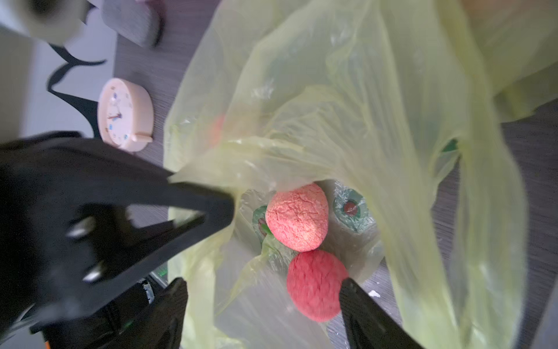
* **Euclidean distance to the pale peach at 298,217 from fingertips:** 3 inches.
* **Euclidean distance to the small clock at 125,115 from fingertips:** 15 inches.
* **Euclidean distance to the red peach at 315,283 from fingertips:** 4 inches.
